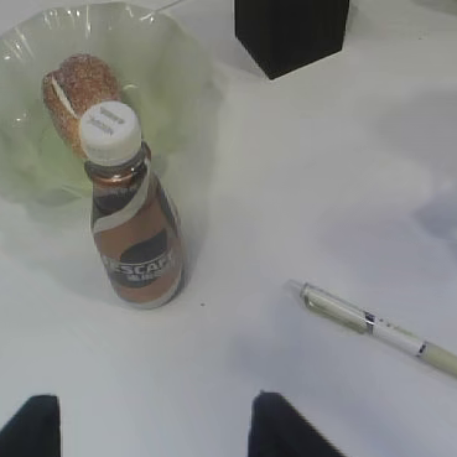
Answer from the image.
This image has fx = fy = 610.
Input: Splitting the image down the middle, would the left piece hold less or more of the coffee bottle at (134, 216) than the right piece?
Output: more
Input: For someone opposite the camera, to bring the coffee bottle at (134, 216) closer to the beige pen at (318, 300), should I say move it to your left or right?
Output: left
Input: To help someone find the bread at (84, 81), should I tell them to look left of the beige pen at (318, 300) in the image?
Output: yes
